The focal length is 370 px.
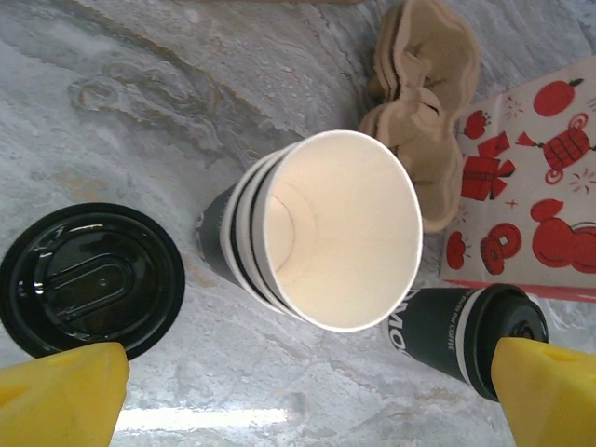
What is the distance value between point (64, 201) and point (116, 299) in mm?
73

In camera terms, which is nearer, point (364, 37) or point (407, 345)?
point (407, 345)

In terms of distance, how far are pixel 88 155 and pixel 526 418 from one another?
261 millimetres

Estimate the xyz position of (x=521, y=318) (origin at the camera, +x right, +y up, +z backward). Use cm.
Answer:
(16.3, -7.0, -27.0)

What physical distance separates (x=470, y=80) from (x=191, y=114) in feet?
0.87

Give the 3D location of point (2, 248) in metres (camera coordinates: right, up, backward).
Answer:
(-0.175, -0.014, -0.211)

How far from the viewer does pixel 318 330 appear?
320 mm

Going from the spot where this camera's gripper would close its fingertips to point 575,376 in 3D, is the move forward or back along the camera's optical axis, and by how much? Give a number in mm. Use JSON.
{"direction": "back", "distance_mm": 25}

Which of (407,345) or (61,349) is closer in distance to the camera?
(61,349)

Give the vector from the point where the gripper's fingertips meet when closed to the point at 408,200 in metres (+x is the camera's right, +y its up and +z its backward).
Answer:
(0.052, 0.047, -0.090)

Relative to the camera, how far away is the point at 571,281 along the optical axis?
0.29 m

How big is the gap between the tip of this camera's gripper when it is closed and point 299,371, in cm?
23.3

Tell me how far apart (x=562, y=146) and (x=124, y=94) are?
0.36m

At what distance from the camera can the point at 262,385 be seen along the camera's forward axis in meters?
0.29

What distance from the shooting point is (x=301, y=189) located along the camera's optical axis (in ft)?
0.77

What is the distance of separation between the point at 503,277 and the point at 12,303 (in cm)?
37.1

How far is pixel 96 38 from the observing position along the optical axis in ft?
0.79

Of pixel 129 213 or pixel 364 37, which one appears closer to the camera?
pixel 129 213

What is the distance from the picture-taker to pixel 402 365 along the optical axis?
14.59 inches

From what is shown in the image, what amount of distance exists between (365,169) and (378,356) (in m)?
0.23

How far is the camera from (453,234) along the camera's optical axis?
400 mm

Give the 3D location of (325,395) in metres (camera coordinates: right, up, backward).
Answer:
(0.020, -0.151, -0.321)

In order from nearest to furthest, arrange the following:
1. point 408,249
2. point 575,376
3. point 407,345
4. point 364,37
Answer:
point 575,376
point 408,249
point 407,345
point 364,37

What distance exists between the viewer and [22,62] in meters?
0.22

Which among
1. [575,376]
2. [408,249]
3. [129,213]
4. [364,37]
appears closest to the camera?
[575,376]

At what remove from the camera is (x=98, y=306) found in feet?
0.68

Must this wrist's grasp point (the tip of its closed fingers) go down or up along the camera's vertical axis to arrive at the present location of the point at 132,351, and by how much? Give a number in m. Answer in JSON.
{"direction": "down", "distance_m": 0.037}
